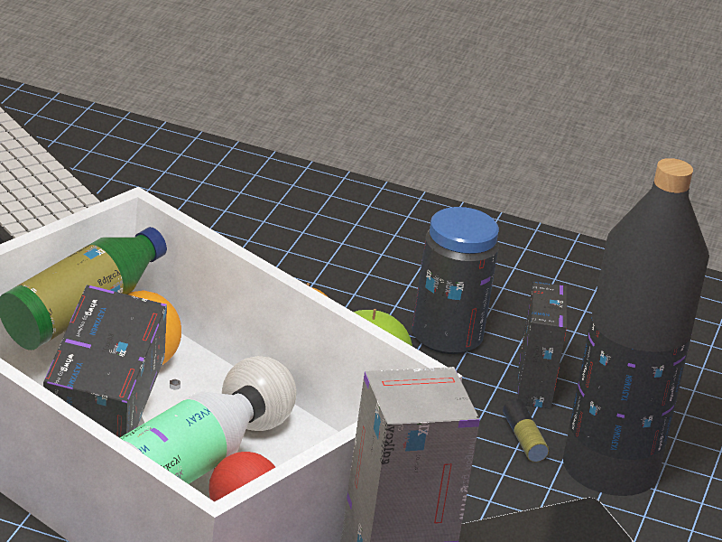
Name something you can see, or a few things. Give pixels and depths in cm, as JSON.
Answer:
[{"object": "ball", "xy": [269, 387], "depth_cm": 197.9}, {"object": "box", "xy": [110, 358], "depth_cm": 189.6}]

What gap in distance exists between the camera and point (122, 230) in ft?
6.944

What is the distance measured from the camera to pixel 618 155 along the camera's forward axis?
3.923 metres

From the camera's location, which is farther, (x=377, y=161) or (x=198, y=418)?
(x=377, y=161)

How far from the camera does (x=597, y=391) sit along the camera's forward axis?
1961mm

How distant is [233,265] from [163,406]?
0.143 metres

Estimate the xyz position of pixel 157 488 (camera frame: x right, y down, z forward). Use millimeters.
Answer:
(-159, 169, 1754)

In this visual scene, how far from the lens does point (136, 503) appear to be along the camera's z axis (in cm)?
178.0

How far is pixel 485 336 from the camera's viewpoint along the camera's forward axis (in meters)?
2.199

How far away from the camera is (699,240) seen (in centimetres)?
189.8

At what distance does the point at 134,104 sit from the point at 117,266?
1.882 metres

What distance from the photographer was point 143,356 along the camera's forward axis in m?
1.901

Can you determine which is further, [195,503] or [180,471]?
[180,471]

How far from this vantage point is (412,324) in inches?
85.78

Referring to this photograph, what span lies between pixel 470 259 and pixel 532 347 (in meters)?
0.103

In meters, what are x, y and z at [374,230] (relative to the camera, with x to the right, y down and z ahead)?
(0.015, -0.042, 2.346)

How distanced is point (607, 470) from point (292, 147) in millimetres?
1893

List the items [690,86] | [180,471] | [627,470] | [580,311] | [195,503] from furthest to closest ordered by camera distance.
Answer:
[690,86], [580,311], [627,470], [180,471], [195,503]
